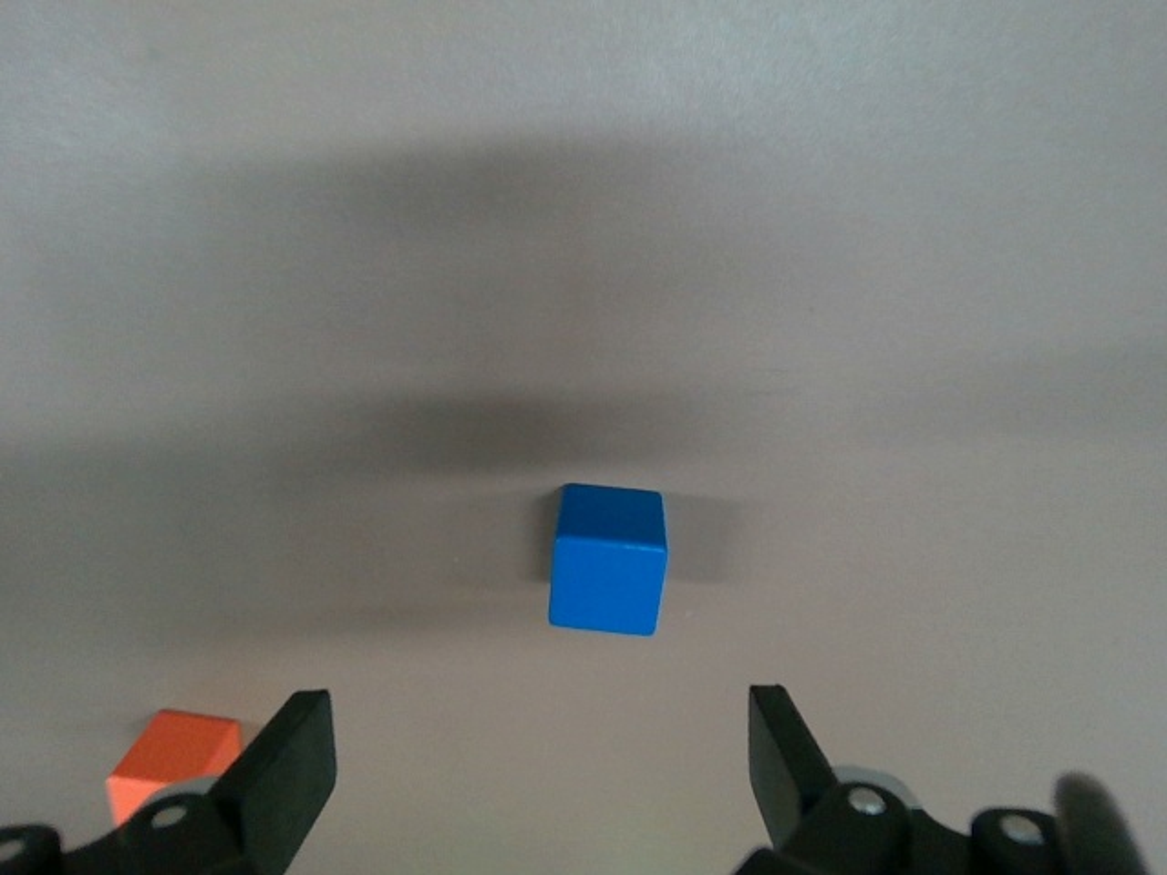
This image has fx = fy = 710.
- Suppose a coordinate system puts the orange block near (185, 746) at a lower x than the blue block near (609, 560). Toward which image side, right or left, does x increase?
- Right
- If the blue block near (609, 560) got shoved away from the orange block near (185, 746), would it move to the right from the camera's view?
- Yes
